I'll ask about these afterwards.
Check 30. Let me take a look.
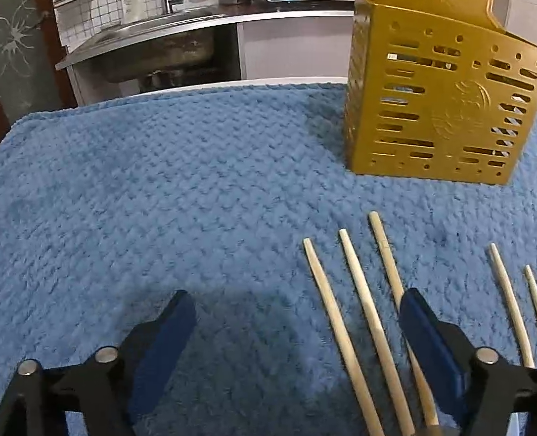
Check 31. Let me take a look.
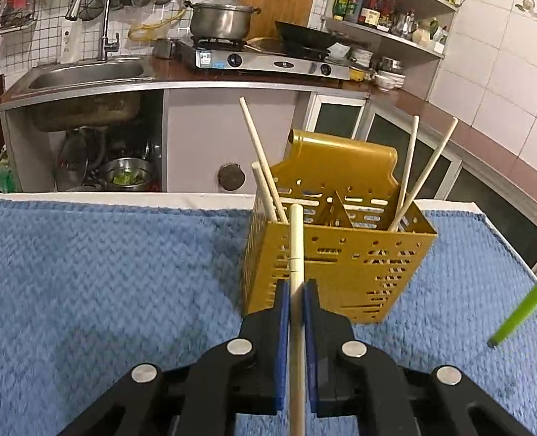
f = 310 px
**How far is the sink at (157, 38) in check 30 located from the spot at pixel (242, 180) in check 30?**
around 89.5cm

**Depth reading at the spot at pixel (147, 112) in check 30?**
around 32.8cm

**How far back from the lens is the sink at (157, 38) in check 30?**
around 83.2cm

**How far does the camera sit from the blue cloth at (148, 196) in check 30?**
around 22.2cm

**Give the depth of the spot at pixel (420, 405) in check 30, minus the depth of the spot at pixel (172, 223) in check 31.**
-25.9cm

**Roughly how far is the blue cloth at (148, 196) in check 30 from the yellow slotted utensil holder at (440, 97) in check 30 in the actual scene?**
around 22.3cm

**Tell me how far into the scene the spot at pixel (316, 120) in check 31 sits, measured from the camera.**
around 125.3cm

